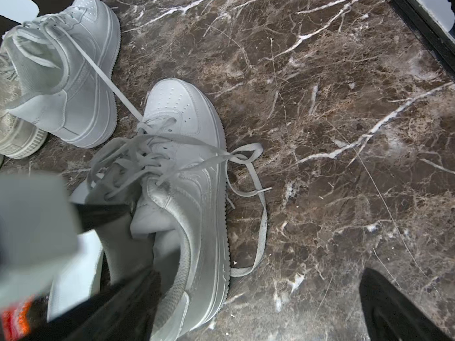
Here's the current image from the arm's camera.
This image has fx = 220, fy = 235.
**Question:** Quick one: lateral offset from the jaws to the shoe at [173, 159]?
**Answer:** 0.088 meters left

**Question:** I'm teleoperating. How do I nudge the gripper in its own frame to get to the white sneaker at [63, 48]?
**Answer:** 0.265 meters left, 0.070 meters up and 0.258 meters forward

**Question:** What's the distance from my viewpoint to the shoe at [173, 159]?
**Answer:** about 0.223 meters

